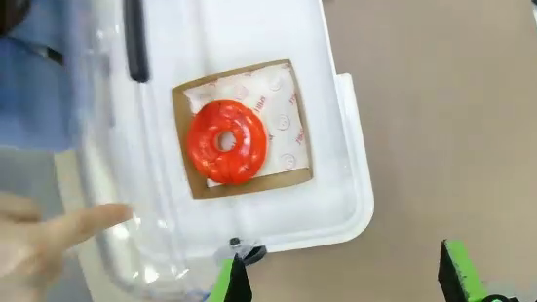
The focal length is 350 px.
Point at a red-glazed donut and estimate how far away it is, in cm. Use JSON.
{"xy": [235, 165], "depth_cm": 37.0}
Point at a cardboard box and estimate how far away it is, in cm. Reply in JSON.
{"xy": [263, 183], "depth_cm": 38.2}
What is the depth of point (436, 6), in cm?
37.2
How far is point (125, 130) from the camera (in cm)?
41.1
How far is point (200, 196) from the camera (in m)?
0.38
